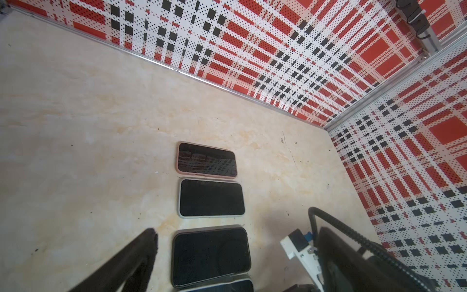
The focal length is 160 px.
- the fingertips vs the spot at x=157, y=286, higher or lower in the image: higher
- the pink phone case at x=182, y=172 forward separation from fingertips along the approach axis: 229 millimetres
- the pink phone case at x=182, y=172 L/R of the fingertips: left
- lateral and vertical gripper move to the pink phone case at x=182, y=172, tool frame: left by 113 millimetres and down by 121 millimetres
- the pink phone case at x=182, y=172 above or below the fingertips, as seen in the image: above
